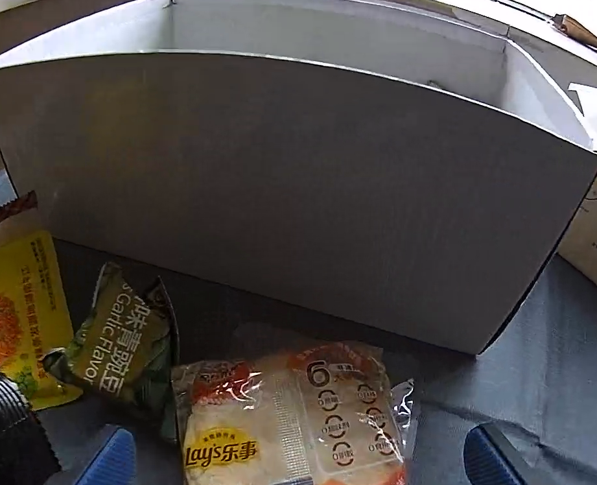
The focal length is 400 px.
**Question:** Now determine: the surface at [195, 289] or the surface at [293, 435], which is farther from the camera?
**Answer:** the surface at [195, 289]

**Question:** Now determine: the surface at [245, 439] or the surface at [387, 253], which is farther from the camera?
**Answer:** the surface at [387, 253]

**Question:** Now determine: the surface at [221, 475] or the surface at [214, 16], which is farther from the camera?
**Answer:** the surface at [214, 16]

**Question:** Given 8 cm, is the surface at [369, 316] nearer the camera than that? Yes or no?
**Answer:** no

**Question:** Please determine how far apart the surface at [245, 439] and the surface at [221, 475] are.
**Answer:** 1.5 cm

